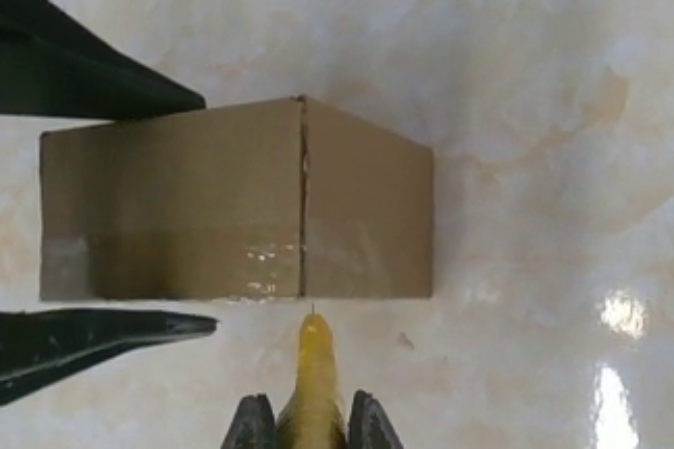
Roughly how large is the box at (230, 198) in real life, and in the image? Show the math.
True size ≈ 14.6 cm
Opposite edges: (42, 200), (433, 197)
Size in pixels = √((433 − 42)² + (200 − 197)²) = 391 px
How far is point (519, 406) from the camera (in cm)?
31.3
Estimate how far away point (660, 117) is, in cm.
29.0
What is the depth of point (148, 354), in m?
0.397
